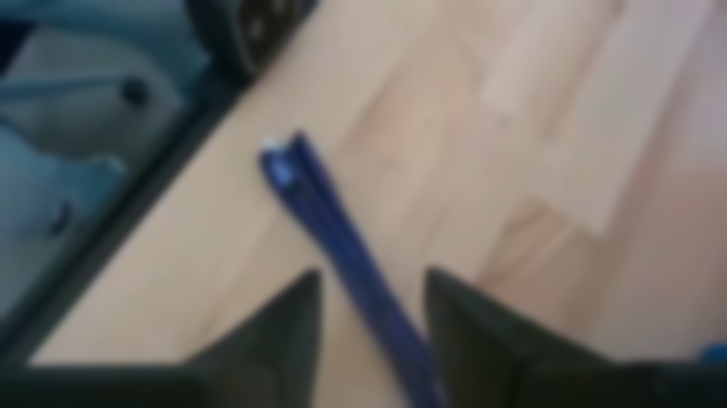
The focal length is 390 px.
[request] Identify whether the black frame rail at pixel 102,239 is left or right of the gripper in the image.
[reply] Left.
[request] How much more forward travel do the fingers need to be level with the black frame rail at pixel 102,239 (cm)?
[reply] 6.7 centimetres.
